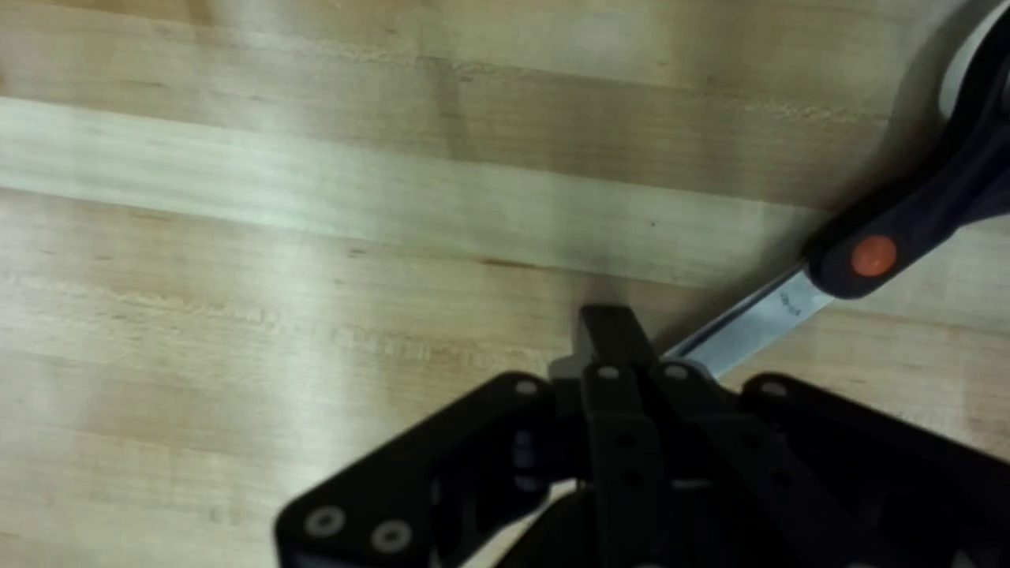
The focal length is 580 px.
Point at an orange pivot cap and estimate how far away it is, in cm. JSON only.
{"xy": [874, 253], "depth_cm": 14.7}
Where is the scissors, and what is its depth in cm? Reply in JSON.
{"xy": [952, 194], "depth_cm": 13.7}
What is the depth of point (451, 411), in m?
0.11
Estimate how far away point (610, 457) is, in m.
0.09
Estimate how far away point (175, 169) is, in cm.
16.9
